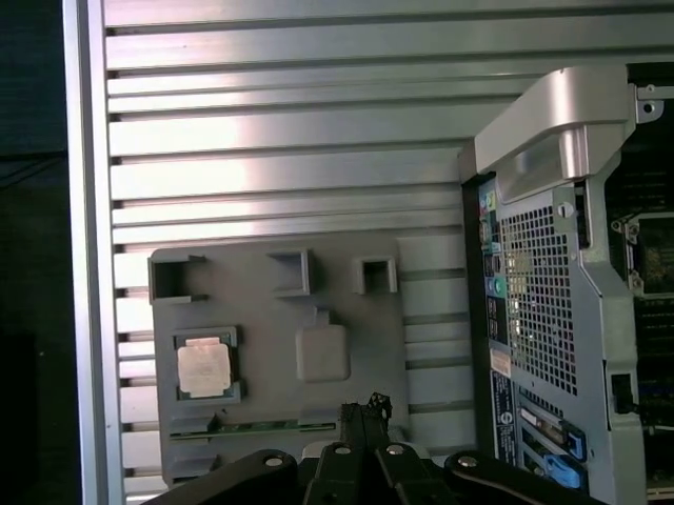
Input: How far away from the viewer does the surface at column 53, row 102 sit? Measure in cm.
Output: 122.8 cm
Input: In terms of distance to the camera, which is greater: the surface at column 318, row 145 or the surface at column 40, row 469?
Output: The surface at column 40, row 469
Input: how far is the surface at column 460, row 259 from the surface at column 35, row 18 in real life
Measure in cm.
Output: 150.3 cm
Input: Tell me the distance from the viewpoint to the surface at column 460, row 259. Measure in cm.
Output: 37.8 cm
